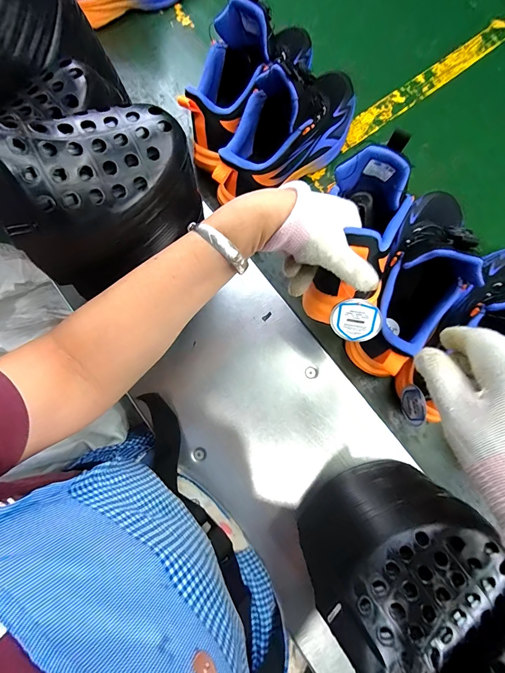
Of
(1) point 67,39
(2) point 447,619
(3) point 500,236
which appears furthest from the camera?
(3) point 500,236

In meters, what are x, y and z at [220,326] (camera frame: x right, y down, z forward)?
(-0.043, -0.013, 0.434)

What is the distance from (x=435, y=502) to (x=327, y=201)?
0.275m

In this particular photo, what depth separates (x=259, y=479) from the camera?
0.398 meters

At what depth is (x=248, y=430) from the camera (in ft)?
1.340

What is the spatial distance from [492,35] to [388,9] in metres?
0.179

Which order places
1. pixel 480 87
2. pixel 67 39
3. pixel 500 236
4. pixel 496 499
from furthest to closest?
pixel 480 87, pixel 500 236, pixel 67 39, pixel 496 499

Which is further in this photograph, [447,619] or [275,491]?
[275,491]

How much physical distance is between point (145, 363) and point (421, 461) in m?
0.367

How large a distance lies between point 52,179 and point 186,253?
0.338 feet

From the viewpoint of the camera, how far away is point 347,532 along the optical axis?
30.2 centimetres

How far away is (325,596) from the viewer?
26.3 cm

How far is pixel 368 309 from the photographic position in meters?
0.313

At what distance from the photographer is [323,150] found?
18.45 inches

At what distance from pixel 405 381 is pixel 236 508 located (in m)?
0.258

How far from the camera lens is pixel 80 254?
27.9 centimetres

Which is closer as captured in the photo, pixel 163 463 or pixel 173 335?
pixel 173 335

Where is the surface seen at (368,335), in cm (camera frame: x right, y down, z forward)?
(11.7, -0.1, 32.9)

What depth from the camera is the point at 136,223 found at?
27.1 cm

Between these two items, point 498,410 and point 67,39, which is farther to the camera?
point 67,39

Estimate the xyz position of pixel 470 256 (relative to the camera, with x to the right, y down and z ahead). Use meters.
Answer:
(0.206, -0.076, 0.307)

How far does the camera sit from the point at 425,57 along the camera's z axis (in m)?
0.539

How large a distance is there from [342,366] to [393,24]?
0.589m
